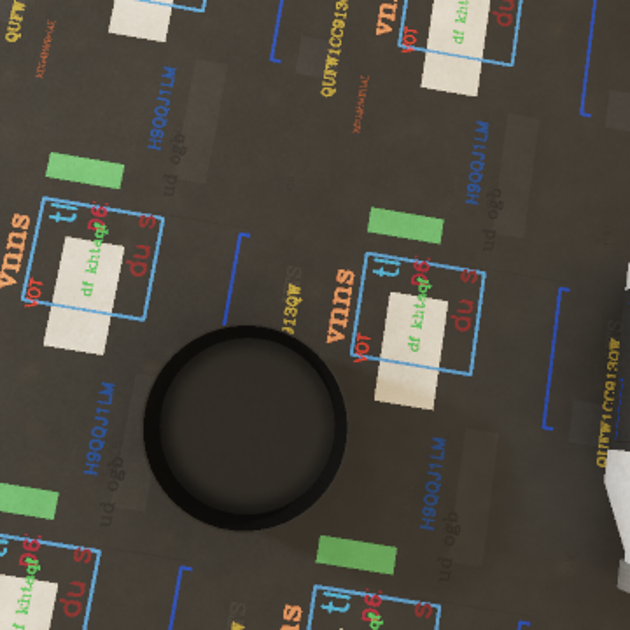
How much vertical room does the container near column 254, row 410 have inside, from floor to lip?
4.8 cm

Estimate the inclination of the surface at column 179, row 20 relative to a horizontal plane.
0 deg

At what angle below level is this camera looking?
82 deg

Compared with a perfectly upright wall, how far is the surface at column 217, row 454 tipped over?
90 deg

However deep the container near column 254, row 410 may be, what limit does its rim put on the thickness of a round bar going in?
9.2 cm

